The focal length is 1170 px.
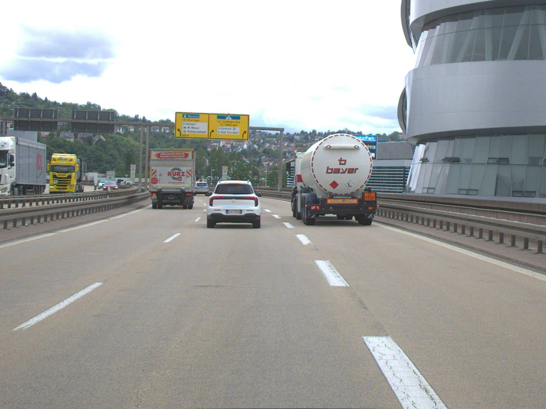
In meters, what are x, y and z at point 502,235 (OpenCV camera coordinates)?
(5.93, 0.78, 30.18)

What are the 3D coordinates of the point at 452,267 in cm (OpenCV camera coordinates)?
(332, 117, 2161)

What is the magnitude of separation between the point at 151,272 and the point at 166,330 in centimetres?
765

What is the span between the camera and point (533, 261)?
74.2 feet

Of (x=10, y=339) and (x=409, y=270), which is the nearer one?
(x=10, y=339)

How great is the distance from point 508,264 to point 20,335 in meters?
13.0

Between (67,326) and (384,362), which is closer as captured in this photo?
(384,362)

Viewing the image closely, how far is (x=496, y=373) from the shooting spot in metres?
9.71

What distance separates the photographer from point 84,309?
45.9 feet

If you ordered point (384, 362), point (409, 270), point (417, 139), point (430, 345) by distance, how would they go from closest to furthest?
point (384, 362) → point (430, 345) → point (409, 270) → point (417, 139)

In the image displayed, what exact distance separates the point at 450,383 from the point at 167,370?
2.29m

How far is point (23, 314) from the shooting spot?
44.6 feet

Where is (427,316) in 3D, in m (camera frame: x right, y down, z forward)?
(1.84, 1.32, 13.92)

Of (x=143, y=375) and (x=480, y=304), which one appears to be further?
(x=480, y=304)

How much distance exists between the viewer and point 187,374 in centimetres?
944

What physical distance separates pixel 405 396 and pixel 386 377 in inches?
35.1

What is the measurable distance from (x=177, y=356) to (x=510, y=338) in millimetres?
3587

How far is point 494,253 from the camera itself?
85.8 ft

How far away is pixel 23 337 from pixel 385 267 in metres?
11.0

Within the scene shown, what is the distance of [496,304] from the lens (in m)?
15.1

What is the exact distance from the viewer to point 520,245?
27.5 metres

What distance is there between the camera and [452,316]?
13788mm

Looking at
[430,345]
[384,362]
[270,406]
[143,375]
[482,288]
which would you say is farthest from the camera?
[482,288]
